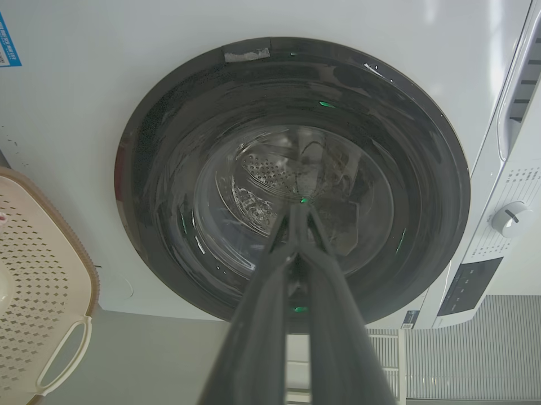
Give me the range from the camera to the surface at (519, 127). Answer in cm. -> Roughly 31.4 cm from the viewpoint.
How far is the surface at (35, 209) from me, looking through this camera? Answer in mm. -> It's about 425 mm away.
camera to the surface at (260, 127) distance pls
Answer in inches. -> About 14.4 in from the camera.
